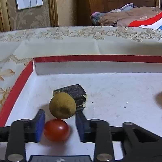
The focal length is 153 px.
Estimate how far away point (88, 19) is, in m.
1.086
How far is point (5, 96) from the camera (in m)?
0.236
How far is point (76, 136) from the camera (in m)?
0.168
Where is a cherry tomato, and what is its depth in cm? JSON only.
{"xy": [56, 129], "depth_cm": 15.1}
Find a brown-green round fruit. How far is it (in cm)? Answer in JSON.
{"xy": [62, 105], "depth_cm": 14.8}
